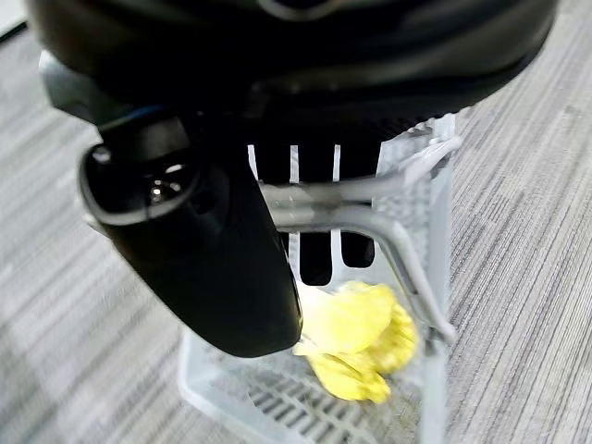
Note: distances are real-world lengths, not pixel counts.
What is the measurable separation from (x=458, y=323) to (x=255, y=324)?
23.97 inches

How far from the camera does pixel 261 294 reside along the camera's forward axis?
0.076 m

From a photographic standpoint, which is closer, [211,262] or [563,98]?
[211,262]

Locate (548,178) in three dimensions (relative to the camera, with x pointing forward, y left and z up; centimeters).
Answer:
(69.0, -63.3, 12.8)

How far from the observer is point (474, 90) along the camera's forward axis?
5.2 centimetres

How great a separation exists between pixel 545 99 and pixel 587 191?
338 mm

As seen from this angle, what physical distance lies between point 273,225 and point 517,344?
2.176 ft

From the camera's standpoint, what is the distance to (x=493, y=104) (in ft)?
2.764

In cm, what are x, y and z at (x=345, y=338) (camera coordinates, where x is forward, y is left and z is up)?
(33.5, -6.1, -12.9)

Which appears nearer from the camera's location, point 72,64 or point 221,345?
point 72,64

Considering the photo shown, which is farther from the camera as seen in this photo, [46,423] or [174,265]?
[46,423]

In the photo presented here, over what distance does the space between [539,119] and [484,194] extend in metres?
0.331

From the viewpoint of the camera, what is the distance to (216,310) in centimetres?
7.4

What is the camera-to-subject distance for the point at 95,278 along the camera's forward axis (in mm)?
752

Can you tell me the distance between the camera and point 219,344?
0.274ft

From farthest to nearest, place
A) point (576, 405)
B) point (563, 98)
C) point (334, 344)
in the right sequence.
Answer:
point (563, 98) > point (576, 405) > point (334, 344)

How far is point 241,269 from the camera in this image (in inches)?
2.70

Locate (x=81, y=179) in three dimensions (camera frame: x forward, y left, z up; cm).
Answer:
(5.9, 4.5, 1.1)

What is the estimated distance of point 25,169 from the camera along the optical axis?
3.407 ft

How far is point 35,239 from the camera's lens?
0.857 m

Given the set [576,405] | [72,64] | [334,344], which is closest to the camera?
[72,64]

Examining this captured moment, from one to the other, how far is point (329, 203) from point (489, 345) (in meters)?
0.612

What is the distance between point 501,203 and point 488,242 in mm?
121
